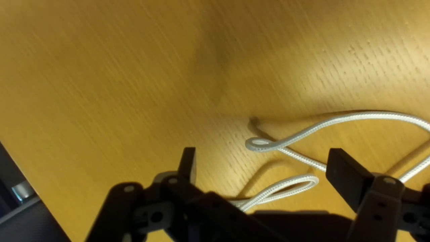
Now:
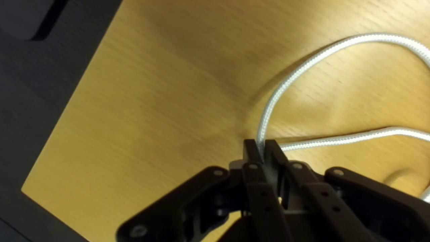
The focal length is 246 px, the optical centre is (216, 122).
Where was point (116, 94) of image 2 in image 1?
out of view
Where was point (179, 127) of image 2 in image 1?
[100, 41]
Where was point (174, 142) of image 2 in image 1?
[91, 53]
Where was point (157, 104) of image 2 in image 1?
[87, 9]
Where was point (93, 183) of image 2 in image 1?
[5, 61]
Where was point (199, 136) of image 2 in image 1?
[115, 57]
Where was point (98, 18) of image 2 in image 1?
out of view
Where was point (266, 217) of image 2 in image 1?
on the gripper
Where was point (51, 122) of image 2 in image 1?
out of view
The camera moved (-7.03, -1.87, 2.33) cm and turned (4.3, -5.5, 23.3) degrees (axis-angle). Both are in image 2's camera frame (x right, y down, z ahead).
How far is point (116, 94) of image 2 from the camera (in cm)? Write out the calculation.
In image 1: out of view, so can't triangulate
Estimated depth ≈ 22.2 cm
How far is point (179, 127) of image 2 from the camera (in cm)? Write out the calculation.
In image 1: (100, 41)
Lens distortion: small
Corrected for the turn = (100, 41) rotated by (-4.3, 5.5, -23.3) degrees = (111, 108)
Disparity in x = 111 - 179 = -68 px
Pixels from centre = 111 - 216 = -105 px
Depth = (focal length · move right - pixels from centre · move ahead) / disparity = (246 · (-7.03) - (-105) · 2.33) / (-68) = (-1729.38 - (-244.65)) / (-68) = -1484.73 / (-68) = 21.8 cm
